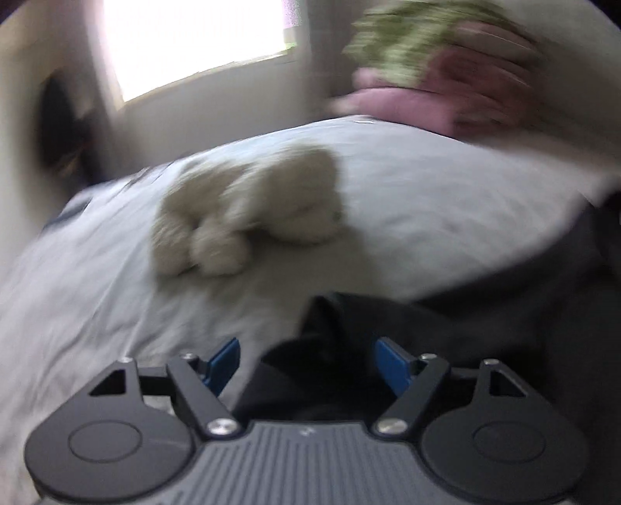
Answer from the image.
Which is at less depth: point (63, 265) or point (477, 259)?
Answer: point (477, 259)
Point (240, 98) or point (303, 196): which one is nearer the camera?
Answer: point (303, 196)
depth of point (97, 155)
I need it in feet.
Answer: 5.5
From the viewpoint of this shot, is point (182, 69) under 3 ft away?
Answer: no
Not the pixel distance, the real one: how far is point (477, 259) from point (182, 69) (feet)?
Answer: 8.1
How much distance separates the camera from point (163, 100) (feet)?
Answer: 5.7
